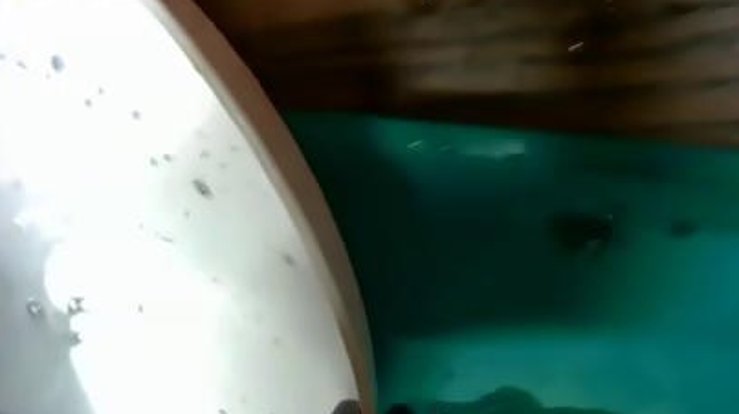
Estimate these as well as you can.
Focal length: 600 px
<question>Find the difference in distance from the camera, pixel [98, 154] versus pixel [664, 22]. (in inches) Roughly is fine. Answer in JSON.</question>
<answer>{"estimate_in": 1}</answer>
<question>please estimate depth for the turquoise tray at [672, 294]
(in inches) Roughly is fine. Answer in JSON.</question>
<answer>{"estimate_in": 4}</answer>
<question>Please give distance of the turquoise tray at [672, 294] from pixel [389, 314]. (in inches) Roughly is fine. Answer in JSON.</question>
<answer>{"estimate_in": 2}</answer>
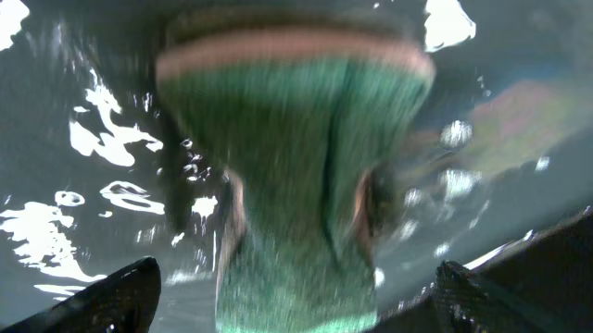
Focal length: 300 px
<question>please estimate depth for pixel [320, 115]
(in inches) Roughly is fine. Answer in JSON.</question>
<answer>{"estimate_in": 3}</answer>
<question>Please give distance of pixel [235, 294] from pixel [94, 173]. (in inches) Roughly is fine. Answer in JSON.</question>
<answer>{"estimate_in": 2}</answer>
